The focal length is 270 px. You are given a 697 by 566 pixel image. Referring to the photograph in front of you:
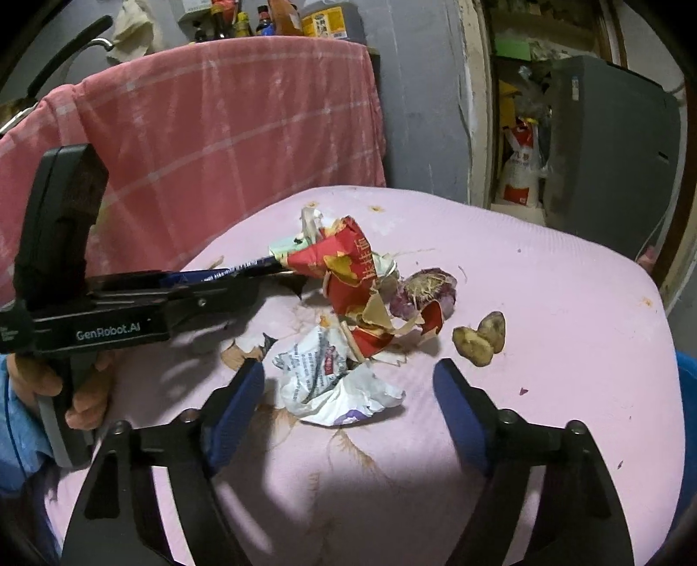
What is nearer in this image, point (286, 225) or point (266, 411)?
point (266, 411)

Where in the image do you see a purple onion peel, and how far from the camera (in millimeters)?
(429,289), 146 millimeters

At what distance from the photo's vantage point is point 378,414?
0.104 meters

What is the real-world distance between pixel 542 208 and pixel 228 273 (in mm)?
1555

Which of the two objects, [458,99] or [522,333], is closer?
[522,333]

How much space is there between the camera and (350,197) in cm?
27.7

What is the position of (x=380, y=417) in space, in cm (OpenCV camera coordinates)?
(1.4, 5.3, 10.3)

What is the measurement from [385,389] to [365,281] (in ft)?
0.184

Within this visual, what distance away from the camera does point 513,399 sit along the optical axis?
0.100 m

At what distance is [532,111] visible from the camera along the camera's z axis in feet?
3.070

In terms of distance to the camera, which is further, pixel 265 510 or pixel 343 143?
pixel 343 143

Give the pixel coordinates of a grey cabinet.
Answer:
(605, 144)

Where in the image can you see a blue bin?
[688,392]

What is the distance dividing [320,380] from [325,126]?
41.9cm

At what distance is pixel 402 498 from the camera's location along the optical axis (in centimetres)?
7.4

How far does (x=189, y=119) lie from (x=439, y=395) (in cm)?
32.6

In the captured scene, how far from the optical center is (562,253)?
0.563ft

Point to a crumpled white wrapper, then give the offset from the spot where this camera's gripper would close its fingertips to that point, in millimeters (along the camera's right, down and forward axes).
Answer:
(330, 379), offset (-7, 1, -20)

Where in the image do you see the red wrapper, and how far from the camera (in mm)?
(348, 278), 133 mm

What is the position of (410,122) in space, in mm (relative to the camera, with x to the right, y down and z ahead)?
(157, -406, 542)

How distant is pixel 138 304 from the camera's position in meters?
0.091

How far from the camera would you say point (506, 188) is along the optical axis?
4.008 ft

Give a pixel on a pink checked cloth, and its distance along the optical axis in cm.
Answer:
(217, 144), 25.3 cm
